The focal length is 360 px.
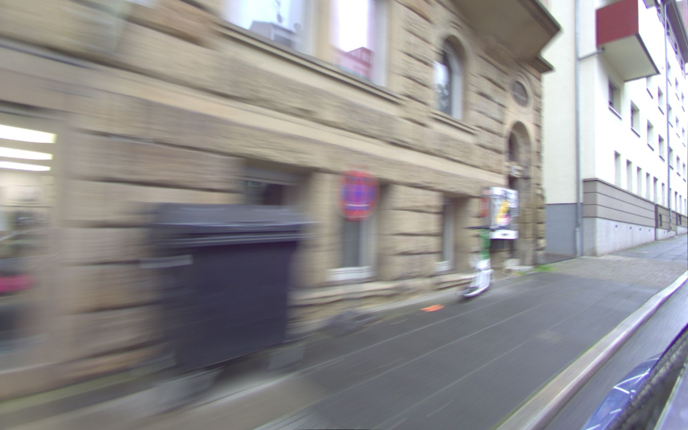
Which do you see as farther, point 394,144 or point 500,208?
point 500,208

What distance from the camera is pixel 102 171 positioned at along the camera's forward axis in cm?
304

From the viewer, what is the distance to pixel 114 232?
10.0 feet

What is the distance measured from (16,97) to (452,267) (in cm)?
704

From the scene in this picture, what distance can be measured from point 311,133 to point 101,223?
2.50m

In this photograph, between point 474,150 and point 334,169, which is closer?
point 334,169

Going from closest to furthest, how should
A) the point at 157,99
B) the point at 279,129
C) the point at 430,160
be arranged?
the point at 157,99, the point at 279,129, the point at 430,160

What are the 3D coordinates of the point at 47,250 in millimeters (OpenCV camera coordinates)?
(-2317, 304, 2823)

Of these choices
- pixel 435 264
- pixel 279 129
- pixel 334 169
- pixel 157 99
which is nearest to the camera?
pixel 157 99

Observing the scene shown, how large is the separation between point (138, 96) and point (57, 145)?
0.76 metres

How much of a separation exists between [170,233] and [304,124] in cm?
252

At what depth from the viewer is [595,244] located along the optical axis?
1248 cm

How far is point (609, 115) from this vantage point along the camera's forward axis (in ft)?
44.0

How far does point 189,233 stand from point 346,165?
263 cm

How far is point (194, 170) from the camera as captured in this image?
3552 millimetres

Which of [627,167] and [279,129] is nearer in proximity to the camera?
[279,129]

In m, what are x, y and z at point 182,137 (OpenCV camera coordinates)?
(-1.53, -0.69, 3.47)

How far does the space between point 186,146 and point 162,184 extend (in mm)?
436

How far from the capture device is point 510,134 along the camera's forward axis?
9296mm

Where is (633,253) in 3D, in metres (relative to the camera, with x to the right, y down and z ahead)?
(10.76, 1.48, 13.01)

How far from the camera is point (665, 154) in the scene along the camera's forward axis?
2188cm

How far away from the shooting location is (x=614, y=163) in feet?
45.0

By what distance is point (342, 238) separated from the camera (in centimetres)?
601
